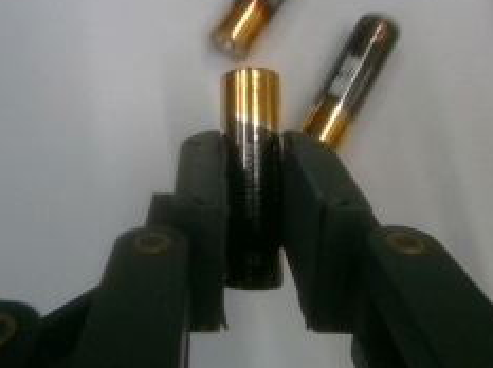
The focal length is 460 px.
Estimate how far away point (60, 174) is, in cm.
13.6
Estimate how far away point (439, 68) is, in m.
0.151
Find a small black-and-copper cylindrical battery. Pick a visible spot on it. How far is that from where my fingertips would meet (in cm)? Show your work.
Where the fingertips would meet: pixel (245, 164), depth ≈ 11.2 cm
Small black-and-copper cylindrical battery: pixel (250, 92), depth ≈ 9.5 cm
Ahead = object depth - fingertip depth = 9.5 - 11.2 = -1.7 cm
Right of the fingertips ≈ 0.0 cm
Down from the fingertips ≈ -1.6 cm
Straight-line distance = √(ahead² + right² + down²) = √((-1.7)² + 0.0² + (-1.6)²) = 2.3 cm
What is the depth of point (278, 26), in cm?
15.1
